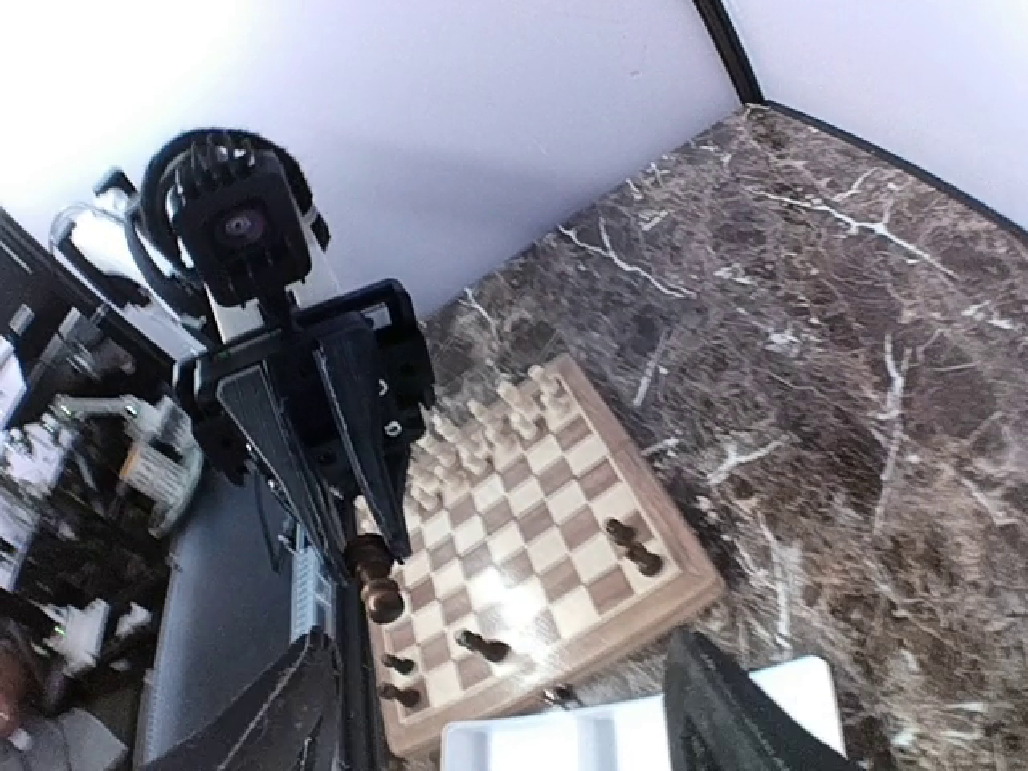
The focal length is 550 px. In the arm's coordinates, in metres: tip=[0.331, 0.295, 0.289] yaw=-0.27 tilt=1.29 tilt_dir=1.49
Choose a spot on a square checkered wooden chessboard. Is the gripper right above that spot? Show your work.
Square checkered wooden chessboard: at (516, 562)
Where the gripper would land: (754, 748)
Error right in the picture ≈ -0.151 m
Error up in the picture ≈ 0.171 m
Picture right, in the arm's axes = (cos(yaw), sin(yaw)) = (cos(-0.27), sin(-0.27)) = (0.964, -0.267)
Picture up, in the arm's axes = (-sin(yaw), cos(yaw)) = (0.267, 0.964)
Move = error right · picture right + error up · picture up = -0.151 · (0.964, -0.267) + 0.171 · (0.267, 0.964) = (-0.100, 0.205) m
Goal = tip + move = (0.331, 0.295) + (-0.100, 0.205) = (0.231, 0.500) m
Length of the move = √((-0.100)² + 0.205²) = 0.228 m
Lined up (within 0.02 m)? 0.228 ≥ 0.02, so no
